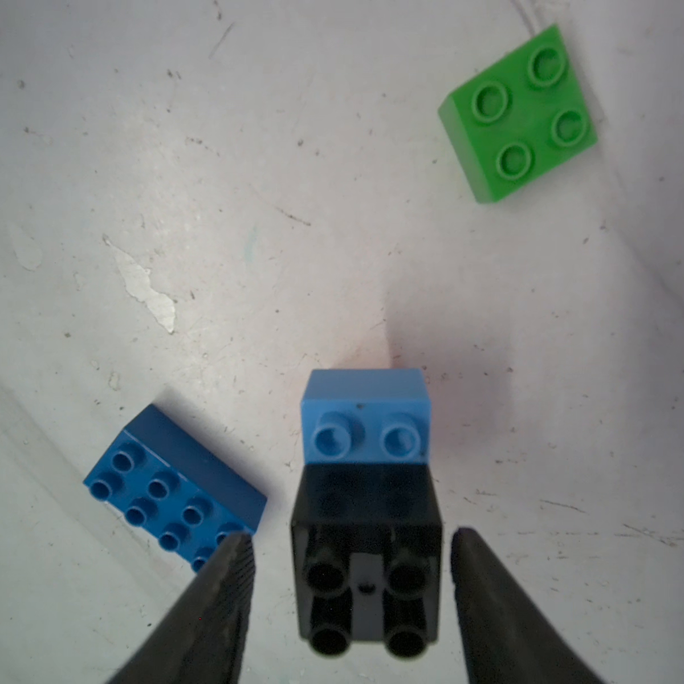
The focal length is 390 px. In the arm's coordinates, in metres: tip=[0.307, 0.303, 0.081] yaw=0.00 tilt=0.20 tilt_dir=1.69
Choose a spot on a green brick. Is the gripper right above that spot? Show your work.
Green brick: pixel (515, 117)
Going straight down, the gripper lands at: (349, 554)
Error right in the image ≈ 0.045 m
Error up in the image ≈ 0.101 m
Image right, in the arm's axes = (cos(yaw), sin(yaw)) = (cos(0.00), sin(0.00)) = (1.000, 0.000)
Image up, in the arm's axes = (-sin(yaw), cos(yaw)) = (0.000, 1.000)
Move = error right × image right + error up × image up = 0.045 × (1.000, 0.000) + 0.101 × (0.000, 1.000) = (0.045, 0.101) m
Target = tip + move = (0.307, 0.303) + (0.045, 0.101) = (0.352, 0.404) m
Distance to move = √(0.045² + 0.101²) = 0.111 m
Lined up (within 0.02 m)? 0.111 ≥ 0.02, so no
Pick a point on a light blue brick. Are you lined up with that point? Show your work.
Light blue brick: pixel (363, 409)
Going straight down, the gripper lands at: (349, 554)
Error right in the image ≈ 0.003 m
Error up in the image ≈ 0.033 m
Image right, in the arm's axes = (cos(yaw), sin(yaw)) = (cos(0.00), sin(0.00)) = (1.000, 0.000)
Image up, in the arm's axes = (-sin(yaw), cos(yaw)) = (0.000, 1.000)
Move = error right × image right + error up × image up = 0.003 × (1.000, 0.000) + 0.033 × (0.000, 1.000) = (0.003, 0.033) m
Target = tip + move = (0.307, 0.303) + (0.003, 0.033) = (0.310, 0.336) m
Distance to move = √(0.003² + 0.033²) = 0.033 m
Lined up (within 0.02 m)? 0.033 ≥ 0.02, so no
